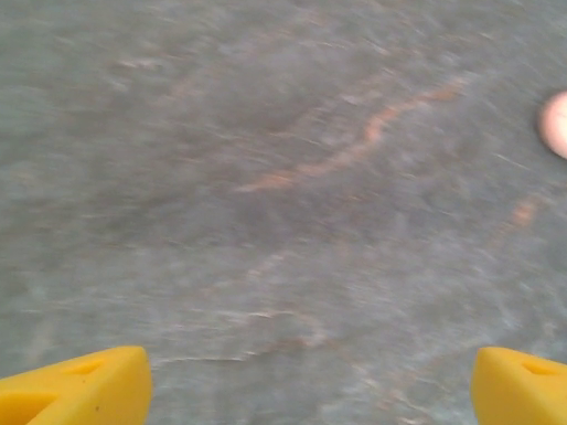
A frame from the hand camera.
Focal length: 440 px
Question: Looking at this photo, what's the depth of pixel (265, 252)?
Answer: roughly 26.8 centimeters

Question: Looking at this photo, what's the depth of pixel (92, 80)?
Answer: roughly 30.3 centimeters

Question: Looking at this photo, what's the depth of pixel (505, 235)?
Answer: roughly 27.2 centimeters

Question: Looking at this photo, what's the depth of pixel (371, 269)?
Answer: roughly 26.5 centimeters

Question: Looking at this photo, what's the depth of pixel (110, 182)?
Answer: roughly 28.0 centimeters

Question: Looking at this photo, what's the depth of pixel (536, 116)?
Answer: roughly 29.9 centimeters

